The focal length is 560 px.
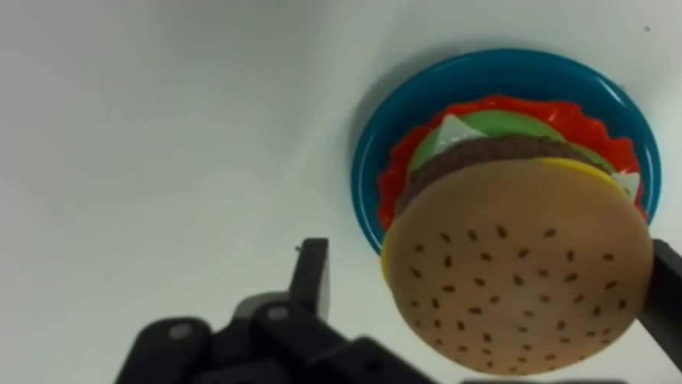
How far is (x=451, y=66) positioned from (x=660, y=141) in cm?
7.4

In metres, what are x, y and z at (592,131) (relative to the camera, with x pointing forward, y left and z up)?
(0.155, -0.072, 0.017)

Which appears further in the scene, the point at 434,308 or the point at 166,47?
the point at 166,47

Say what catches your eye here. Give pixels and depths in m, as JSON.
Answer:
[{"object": "sesame-topped toy burger", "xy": [518, 261], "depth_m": 0.129}, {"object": "white table", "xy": [108, 140], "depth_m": 0.217}, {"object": "teal plate", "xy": [511, 67], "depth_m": 0.163}]

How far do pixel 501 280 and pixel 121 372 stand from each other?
0.276 ft

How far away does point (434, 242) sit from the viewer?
0.454 ft

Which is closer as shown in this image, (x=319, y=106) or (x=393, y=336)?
(x=319, y=106)

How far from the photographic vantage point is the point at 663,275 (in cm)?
13.5

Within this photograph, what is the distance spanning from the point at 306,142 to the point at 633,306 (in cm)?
11.7

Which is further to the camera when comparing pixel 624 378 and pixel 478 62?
pixel 624 378

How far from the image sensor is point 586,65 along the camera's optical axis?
0.168 meters

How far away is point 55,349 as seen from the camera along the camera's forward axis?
0.289 meters

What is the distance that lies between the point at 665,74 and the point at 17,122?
0.230 meters

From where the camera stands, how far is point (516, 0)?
0.162m

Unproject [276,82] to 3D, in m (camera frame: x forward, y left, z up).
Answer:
(0.191, 0.022, 0.037)

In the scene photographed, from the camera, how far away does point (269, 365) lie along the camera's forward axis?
0.364 ft

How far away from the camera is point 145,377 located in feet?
0.321

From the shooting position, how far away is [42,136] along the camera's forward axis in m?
0.222
